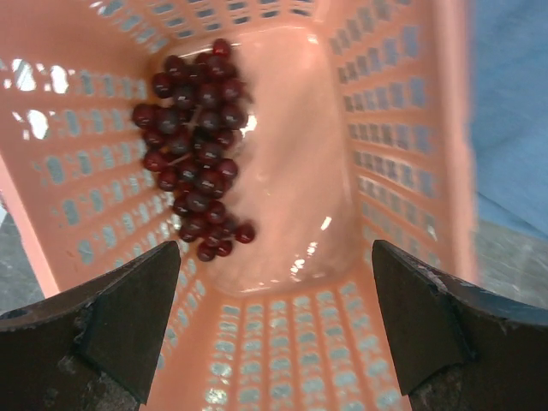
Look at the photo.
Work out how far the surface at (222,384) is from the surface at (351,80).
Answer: About 240 mm.
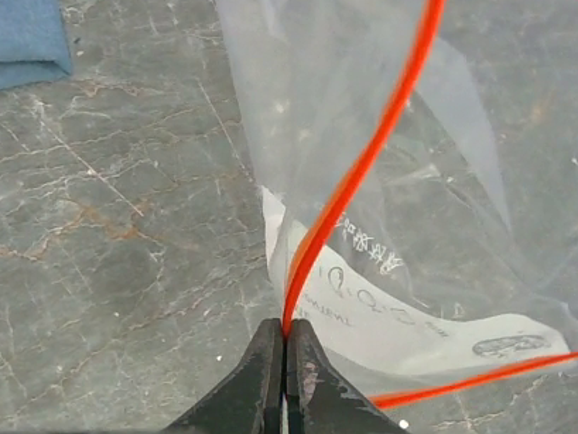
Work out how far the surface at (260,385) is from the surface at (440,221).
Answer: About 330 mm.
